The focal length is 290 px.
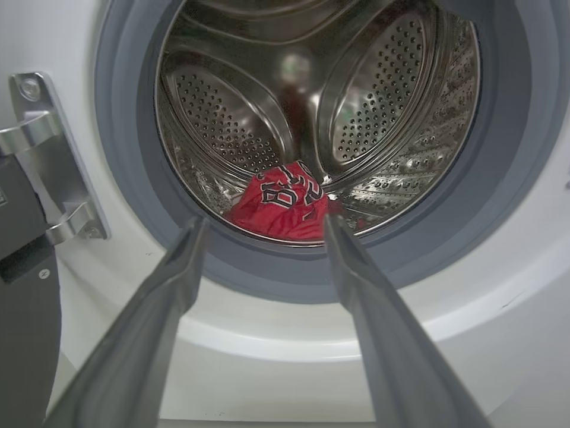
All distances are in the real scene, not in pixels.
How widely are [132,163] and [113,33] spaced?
91mm

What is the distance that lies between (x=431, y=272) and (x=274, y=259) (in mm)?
163

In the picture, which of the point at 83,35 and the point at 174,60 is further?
the point at 174,60

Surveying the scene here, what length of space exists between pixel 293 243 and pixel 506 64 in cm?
27.7

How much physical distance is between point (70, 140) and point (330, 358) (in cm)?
34.7

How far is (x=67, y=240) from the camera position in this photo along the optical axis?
0.824 ft

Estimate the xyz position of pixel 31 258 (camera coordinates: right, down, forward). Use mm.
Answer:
(-184, 32, 202)

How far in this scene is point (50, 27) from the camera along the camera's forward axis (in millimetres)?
169

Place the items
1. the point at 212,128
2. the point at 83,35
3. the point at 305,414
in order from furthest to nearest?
1. the point at 212,128
2. the point at 305,414
3. the point at 83,35

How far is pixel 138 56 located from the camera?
0.182m

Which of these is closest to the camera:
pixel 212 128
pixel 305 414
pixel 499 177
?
pixel 499 177

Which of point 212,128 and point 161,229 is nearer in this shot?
point 161,229

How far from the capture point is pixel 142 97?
0.208m

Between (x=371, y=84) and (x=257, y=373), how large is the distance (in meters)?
0.536

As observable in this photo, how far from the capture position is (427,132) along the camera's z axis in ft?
1.838

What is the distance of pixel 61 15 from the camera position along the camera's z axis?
16.6 centimetres

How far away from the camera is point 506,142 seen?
0.236m

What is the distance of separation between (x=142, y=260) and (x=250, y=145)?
397mm

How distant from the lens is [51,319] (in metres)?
0.220

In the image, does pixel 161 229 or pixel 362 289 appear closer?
pixel 362 289

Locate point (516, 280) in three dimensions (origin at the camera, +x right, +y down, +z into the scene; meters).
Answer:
(0.231, 0.067, 0.299)

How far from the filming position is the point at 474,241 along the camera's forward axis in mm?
272

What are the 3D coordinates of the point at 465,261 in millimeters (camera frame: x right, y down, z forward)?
(176, 46, 294)
